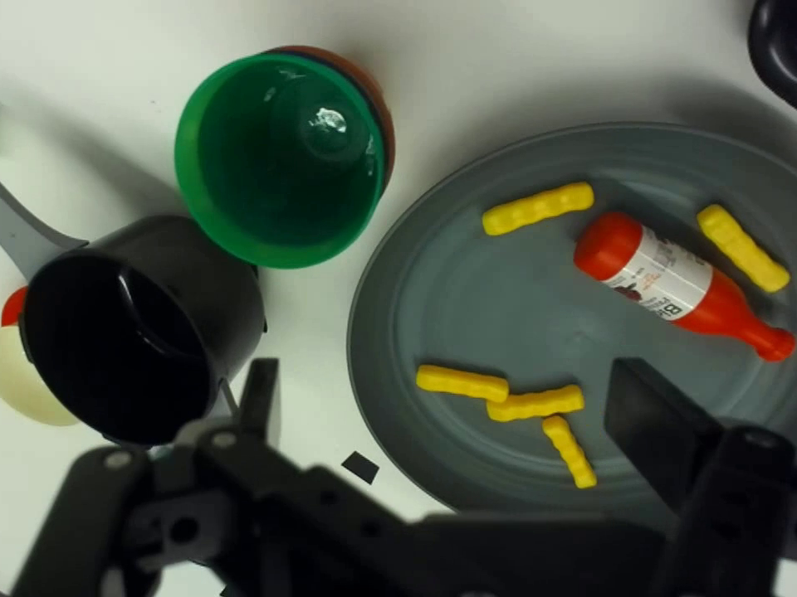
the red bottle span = 10.8cm
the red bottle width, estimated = 3.2cm
